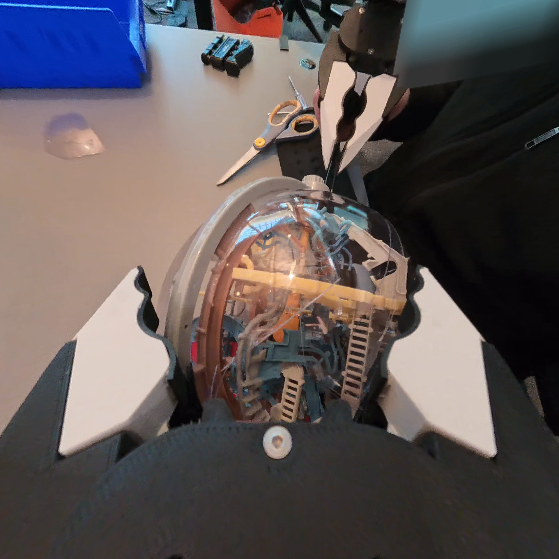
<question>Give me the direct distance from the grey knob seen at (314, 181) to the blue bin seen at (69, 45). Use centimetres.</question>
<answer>44.1 cm</answer>
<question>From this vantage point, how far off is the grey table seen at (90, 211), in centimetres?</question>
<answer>31.9 cm</answer>
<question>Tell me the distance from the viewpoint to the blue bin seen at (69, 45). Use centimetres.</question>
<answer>33.5 cm</answer>
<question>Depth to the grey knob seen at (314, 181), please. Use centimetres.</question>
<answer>19.0 cm</answer>
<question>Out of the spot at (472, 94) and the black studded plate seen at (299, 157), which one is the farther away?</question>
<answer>The black studded plate seen at (299, 157)</answer>
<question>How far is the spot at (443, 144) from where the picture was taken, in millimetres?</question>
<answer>277 mm</answer>
